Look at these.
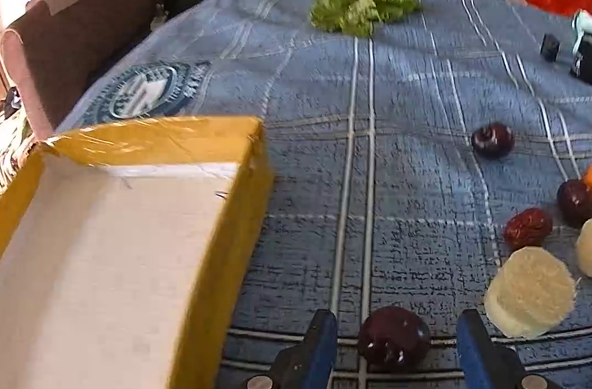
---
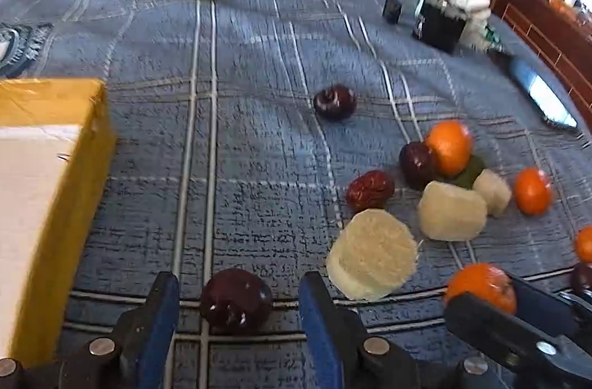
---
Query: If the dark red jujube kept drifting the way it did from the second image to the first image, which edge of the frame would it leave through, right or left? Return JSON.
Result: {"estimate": "right"}
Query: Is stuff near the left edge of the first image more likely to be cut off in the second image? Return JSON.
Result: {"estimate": "yes"}
